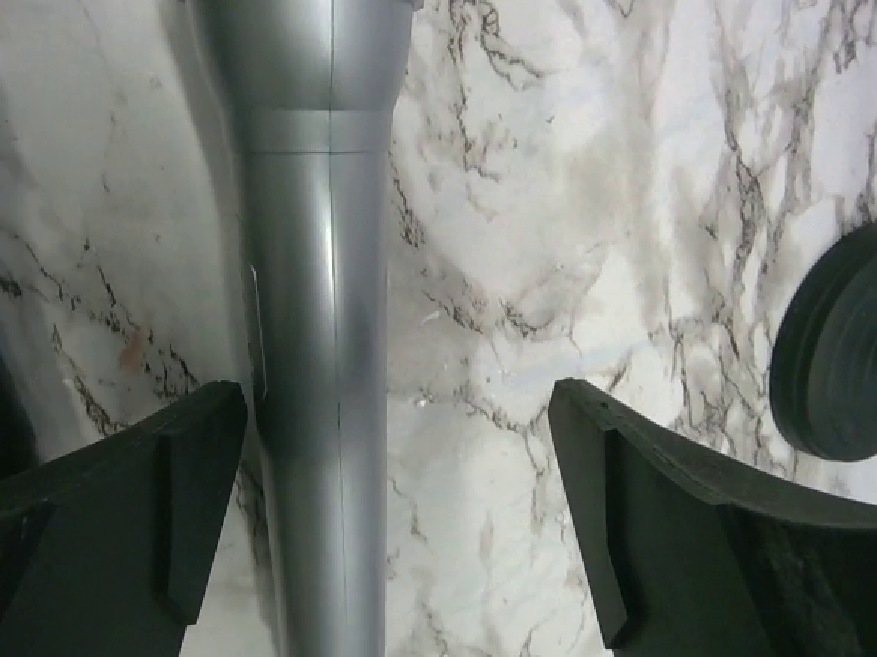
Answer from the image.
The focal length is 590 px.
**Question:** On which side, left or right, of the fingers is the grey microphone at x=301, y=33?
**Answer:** left

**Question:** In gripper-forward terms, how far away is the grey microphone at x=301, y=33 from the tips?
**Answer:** 2.6 cm

